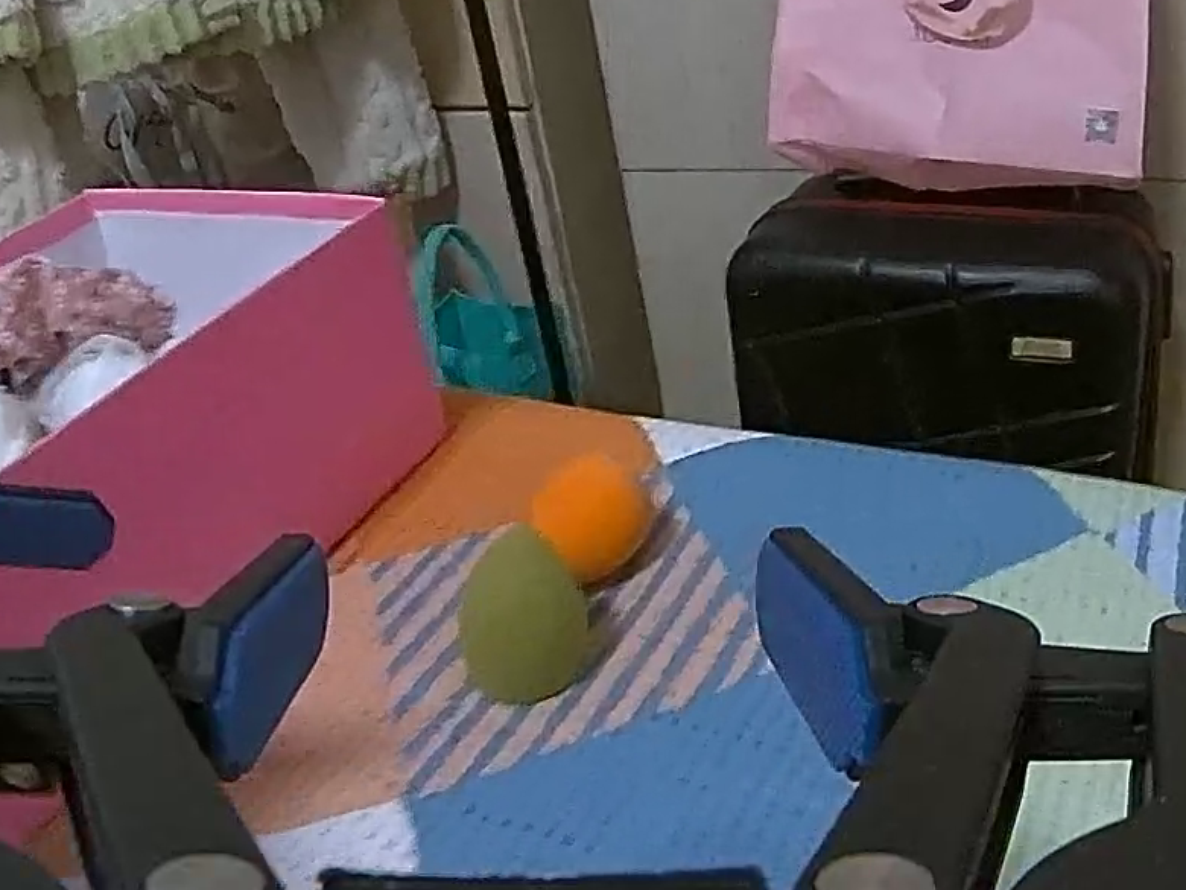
1. If the camera pans steadily, which direction, right or left, makes the black suitcase at (998, 327) drop out of view soonest?
Left
2. Which vertical edge of the picture, left or right, is furthest from the pink tote bag at (964, 5)?
Left
3. To slide the pink box at (289, 403) to the horizontal centre of the photo, which way should it move, right or left?
Right
4. To centre the pink box at (289, 403) in view, should the wrist camera pan right or left?
Left
